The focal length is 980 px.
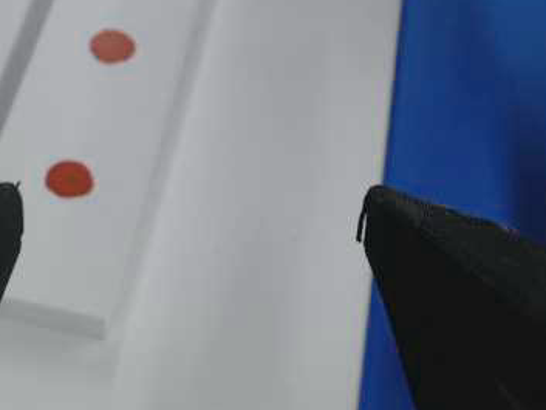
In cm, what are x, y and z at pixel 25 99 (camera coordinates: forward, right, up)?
(36.2, -9.3, 3.9)

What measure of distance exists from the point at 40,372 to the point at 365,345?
114 millimetres

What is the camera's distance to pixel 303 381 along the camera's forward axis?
13.46 inches

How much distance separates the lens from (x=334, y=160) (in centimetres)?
39.1

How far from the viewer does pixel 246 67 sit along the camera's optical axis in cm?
40.7

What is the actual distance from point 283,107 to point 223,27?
4.7cm

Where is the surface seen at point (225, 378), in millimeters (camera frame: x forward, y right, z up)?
(338, -16, -59)

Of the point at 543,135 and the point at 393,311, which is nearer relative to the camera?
the point at 393,311

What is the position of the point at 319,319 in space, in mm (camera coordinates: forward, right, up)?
(355, 16, -41)

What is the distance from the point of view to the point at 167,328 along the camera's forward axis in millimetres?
344

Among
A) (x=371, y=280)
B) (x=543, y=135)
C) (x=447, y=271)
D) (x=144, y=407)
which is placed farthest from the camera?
(x=543, y=135)

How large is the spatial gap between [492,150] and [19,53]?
7.71 inches

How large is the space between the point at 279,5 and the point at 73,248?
0.154 metres

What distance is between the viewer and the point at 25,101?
1.189ft

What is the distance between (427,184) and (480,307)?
0.279 meters

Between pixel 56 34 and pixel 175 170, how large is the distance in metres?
0.072

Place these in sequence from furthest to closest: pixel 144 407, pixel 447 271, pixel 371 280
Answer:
pixel 371 280, pixel 144 407, pixel 447 271

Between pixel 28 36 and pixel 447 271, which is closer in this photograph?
pixel 447 271

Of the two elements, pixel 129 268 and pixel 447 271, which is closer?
pixel 447 271

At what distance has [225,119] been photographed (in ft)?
1.286

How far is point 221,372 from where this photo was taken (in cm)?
33.9

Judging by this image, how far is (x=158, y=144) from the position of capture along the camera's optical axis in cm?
36.3

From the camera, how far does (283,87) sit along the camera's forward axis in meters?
0.405
